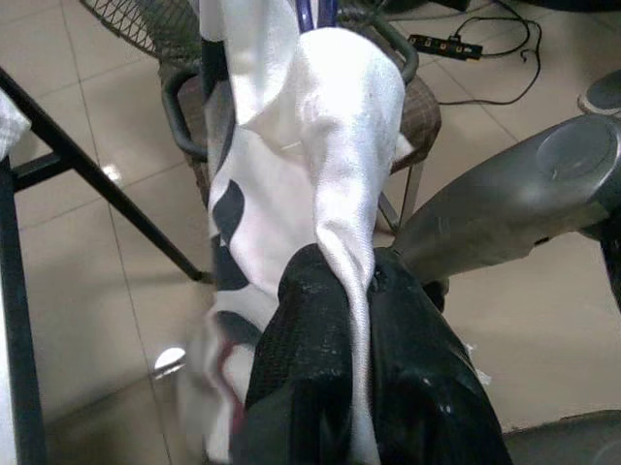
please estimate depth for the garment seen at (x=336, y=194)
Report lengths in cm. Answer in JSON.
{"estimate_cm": 7.8}
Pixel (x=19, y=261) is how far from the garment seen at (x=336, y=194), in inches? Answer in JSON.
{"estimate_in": 9.0}
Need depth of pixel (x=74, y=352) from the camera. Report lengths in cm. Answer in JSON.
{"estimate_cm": 88.7}
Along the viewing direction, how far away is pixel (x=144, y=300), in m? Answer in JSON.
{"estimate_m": 0.929}
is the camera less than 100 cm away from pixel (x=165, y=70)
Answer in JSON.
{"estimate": true}
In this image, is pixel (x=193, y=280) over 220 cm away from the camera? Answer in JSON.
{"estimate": false}
